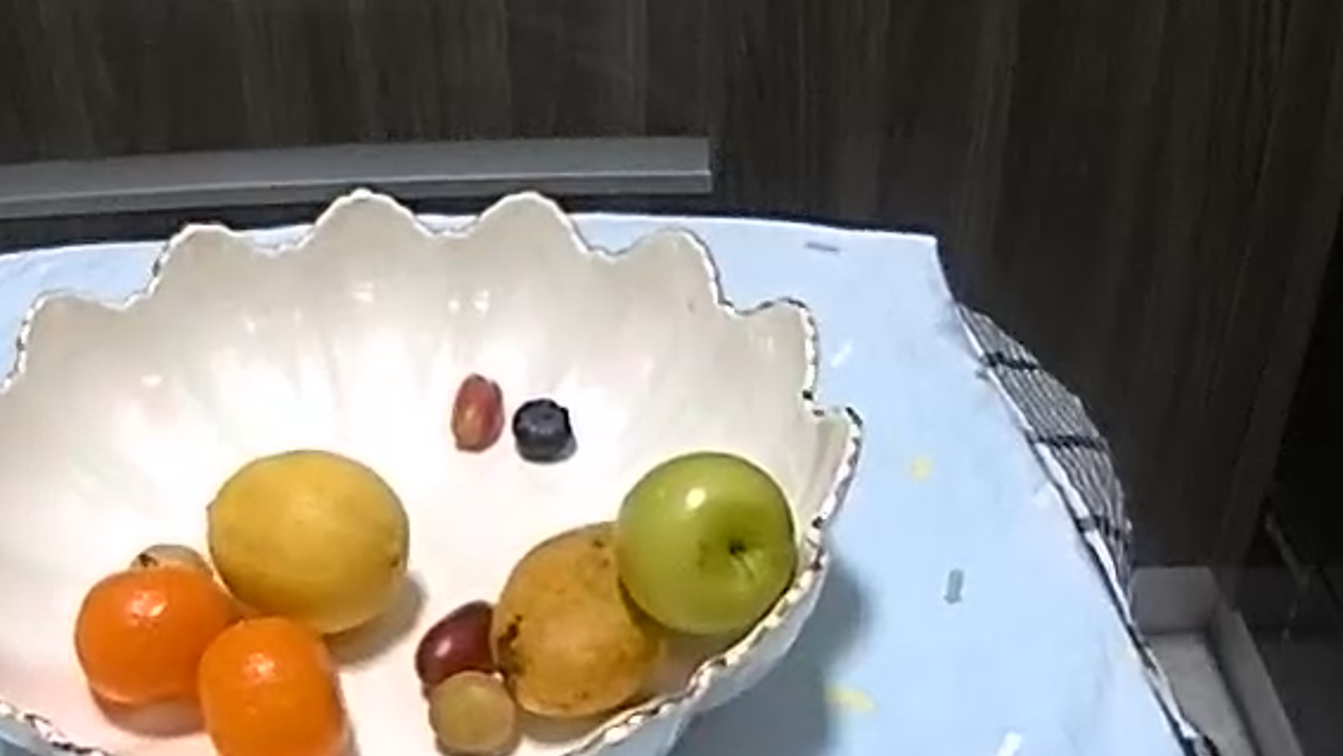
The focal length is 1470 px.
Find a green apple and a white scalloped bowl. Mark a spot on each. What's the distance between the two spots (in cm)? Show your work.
Green apple: at (704, 532), depth ≈ 36.5 cm
White scalloped bowl: at (335, 340), depth ≈ 52.4 cm
Difference in the image plane ≈ 12.3 cm
Depth difference = 52.4 - 36.5 = 15.9 cm
Straight-line distance = √(difference in the image plane² + depth difference²) = √(12.3² + 15.9²) = 20.1 cm
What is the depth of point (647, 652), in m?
0.39
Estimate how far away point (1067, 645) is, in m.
0.40
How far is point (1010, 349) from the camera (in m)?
0.54
